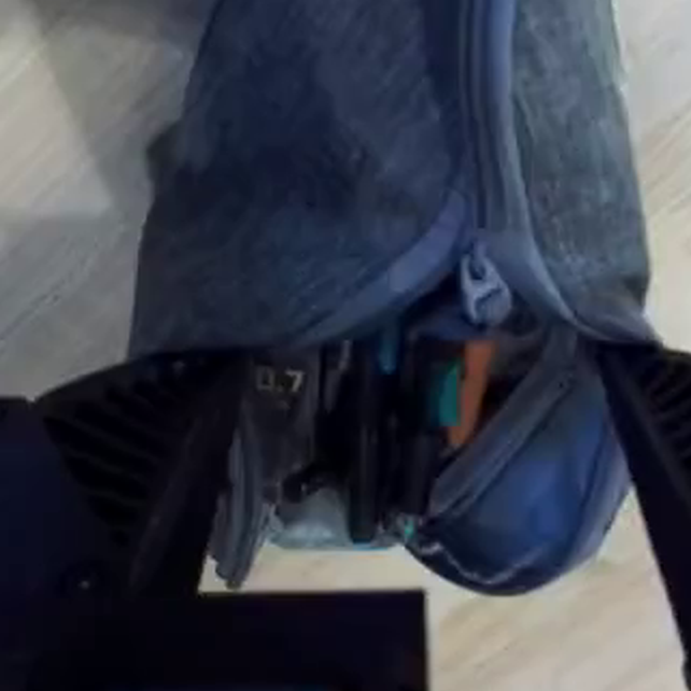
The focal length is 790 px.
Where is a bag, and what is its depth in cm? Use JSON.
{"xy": [392, 166], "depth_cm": 18.4}
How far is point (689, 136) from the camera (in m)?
0.255
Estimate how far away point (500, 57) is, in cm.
17.1
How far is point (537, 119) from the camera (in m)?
0.177
